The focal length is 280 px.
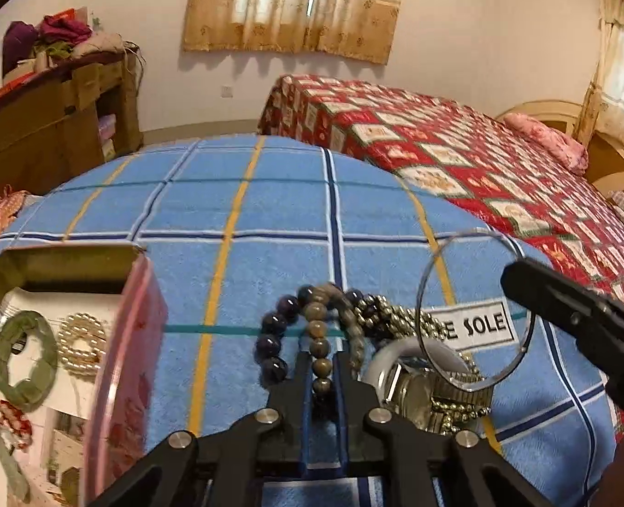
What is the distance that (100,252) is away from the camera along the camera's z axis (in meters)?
0.129

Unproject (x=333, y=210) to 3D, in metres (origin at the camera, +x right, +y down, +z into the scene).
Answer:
(0.018, -0.036, 0.237)

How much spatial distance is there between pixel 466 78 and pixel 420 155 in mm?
2541

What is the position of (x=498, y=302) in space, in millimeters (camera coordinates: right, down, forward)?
(140, 33, 177)

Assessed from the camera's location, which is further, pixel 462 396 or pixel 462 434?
pixel 462 396

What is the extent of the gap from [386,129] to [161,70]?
1.879 metres

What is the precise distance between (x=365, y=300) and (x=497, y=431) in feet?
0.379

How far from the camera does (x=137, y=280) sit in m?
0.116

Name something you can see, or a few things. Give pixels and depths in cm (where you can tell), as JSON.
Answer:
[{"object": "brown bead bracelet", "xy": [318, 338]}, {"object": "green bangle", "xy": [24, 362]}, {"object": "pink tin", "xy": [125, 365], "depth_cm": 9.3}]

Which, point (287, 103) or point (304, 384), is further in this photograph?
point (287, 103)

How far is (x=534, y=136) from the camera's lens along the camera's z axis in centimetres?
126.5

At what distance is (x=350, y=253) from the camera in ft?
0.673

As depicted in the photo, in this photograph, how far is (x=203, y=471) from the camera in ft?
0.185

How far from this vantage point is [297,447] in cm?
6.6

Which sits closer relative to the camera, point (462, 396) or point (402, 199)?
point (462, 396)

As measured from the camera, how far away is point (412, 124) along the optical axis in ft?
1.926

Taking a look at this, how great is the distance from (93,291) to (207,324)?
87 millimetres

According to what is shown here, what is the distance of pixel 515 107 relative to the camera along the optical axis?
168.8cm
